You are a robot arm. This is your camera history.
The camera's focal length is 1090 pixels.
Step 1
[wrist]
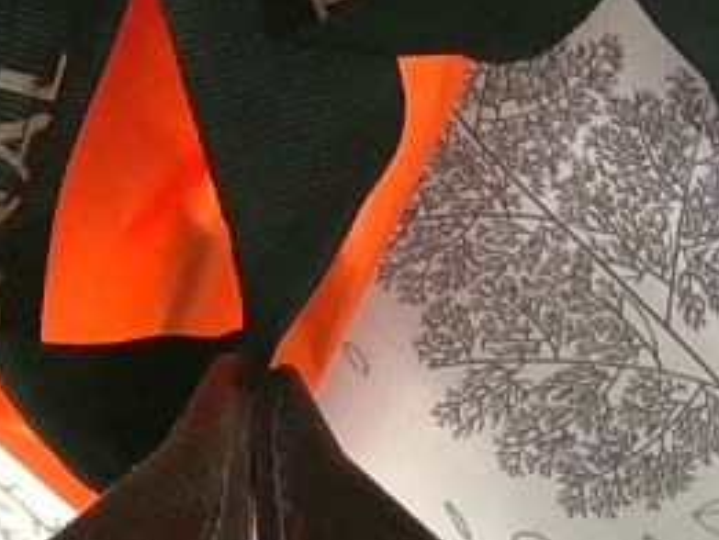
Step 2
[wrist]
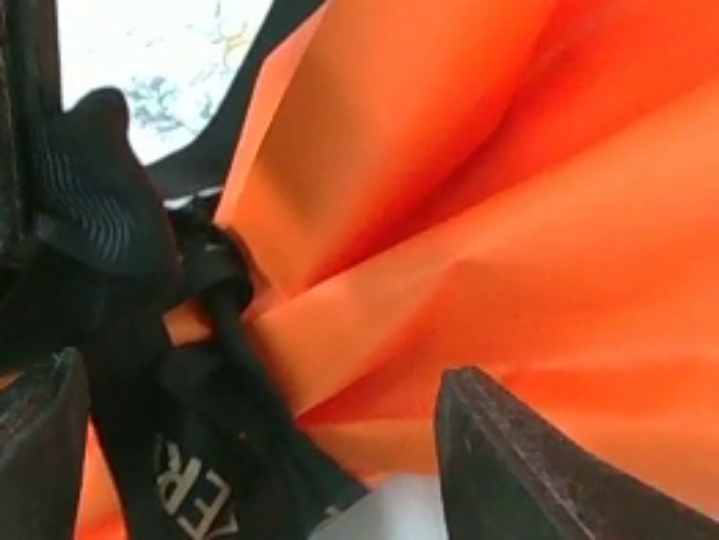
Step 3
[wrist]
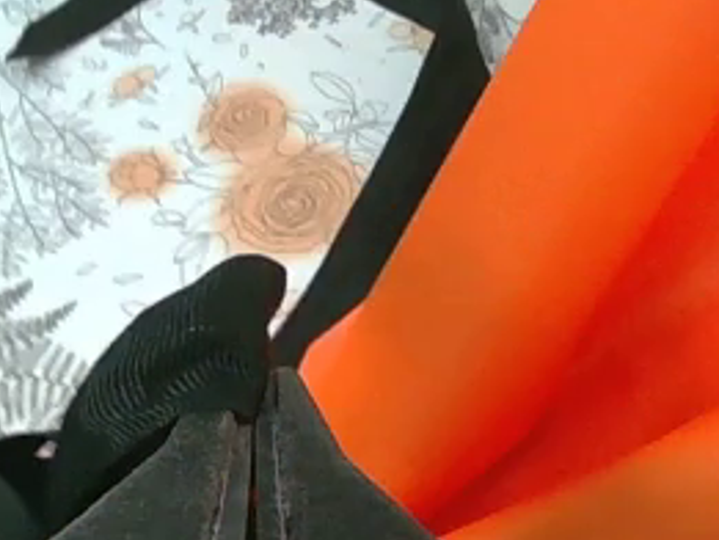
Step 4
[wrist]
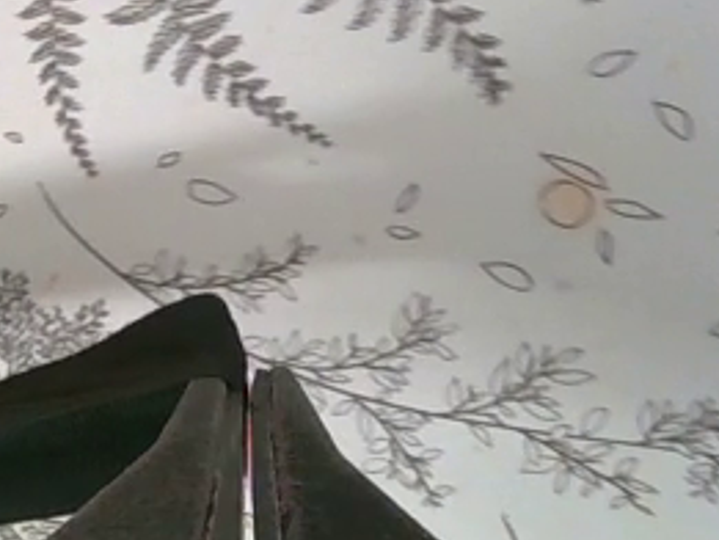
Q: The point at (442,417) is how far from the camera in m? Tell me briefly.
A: Roughly 0.178 m.
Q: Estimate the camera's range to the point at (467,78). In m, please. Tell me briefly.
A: Somewhere near 0.168 m.
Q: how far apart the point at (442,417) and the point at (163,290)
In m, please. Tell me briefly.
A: About 0.053 m.
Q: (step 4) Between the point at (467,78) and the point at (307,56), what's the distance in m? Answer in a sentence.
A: I'd say 0.026 m.
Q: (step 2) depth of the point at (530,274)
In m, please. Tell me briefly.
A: Depth: 0.183 m.
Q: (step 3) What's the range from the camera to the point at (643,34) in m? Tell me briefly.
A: About 0.170 m from the camera.
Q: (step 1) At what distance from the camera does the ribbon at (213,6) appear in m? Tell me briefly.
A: Somewhere near 0.114 m.
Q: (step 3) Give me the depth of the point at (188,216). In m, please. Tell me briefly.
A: Looks like 0.336 m.
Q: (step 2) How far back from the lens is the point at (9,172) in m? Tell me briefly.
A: 0.120 m.
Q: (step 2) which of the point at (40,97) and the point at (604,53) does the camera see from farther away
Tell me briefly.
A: The point at (604,53), I'd say.
